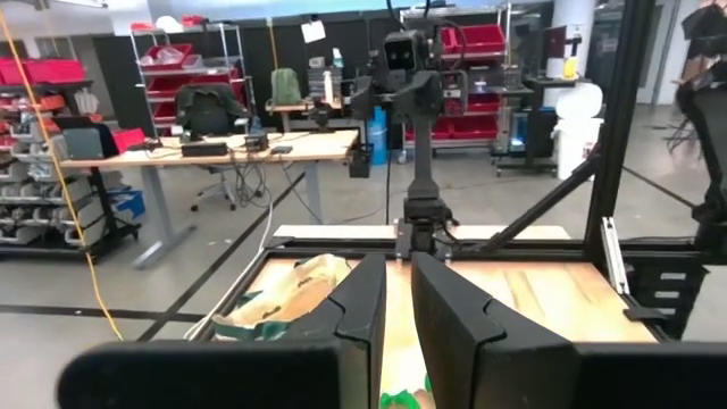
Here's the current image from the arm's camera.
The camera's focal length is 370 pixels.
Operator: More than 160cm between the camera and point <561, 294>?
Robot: no
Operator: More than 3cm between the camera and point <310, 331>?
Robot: yes
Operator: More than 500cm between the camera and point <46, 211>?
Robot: no
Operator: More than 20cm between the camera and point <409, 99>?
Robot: yes
